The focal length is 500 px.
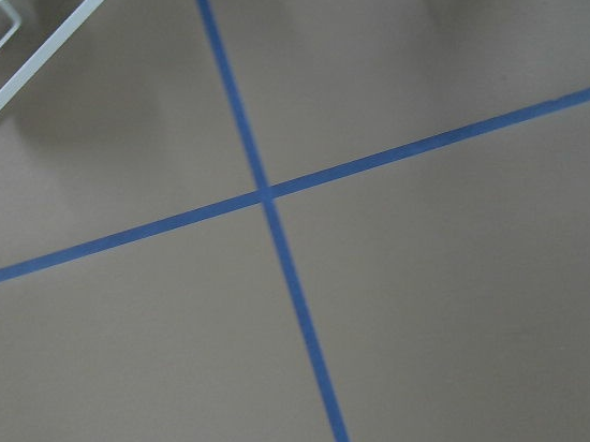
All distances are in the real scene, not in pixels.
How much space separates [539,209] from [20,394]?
1.328 feet

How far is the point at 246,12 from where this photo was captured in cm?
40.3

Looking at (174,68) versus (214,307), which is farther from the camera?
(174,68)

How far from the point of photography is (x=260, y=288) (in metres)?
0.368

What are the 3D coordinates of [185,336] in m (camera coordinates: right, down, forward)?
(-0.081, 0.085, 0.364)

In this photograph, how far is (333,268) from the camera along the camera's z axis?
0.368 m

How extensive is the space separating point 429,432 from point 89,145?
332 mm

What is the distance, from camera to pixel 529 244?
1.197ft

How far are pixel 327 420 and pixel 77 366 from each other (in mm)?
186

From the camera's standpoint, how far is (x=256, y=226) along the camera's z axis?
375 mm

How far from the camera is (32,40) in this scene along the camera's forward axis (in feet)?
1.309

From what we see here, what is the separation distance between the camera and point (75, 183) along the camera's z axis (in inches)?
15.20

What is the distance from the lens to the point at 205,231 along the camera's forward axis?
37.6cm

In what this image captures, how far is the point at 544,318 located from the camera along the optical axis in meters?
0.356

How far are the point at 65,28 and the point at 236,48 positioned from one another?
13.8 centimetres

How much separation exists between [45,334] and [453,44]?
0.380 m

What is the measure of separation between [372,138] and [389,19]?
98mm

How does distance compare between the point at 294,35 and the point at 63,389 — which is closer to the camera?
the point at 63,389

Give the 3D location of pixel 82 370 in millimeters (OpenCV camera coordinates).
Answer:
(-156, 110, 363)

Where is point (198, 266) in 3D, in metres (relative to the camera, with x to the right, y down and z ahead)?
(-0.072, 0.034, 0.372)
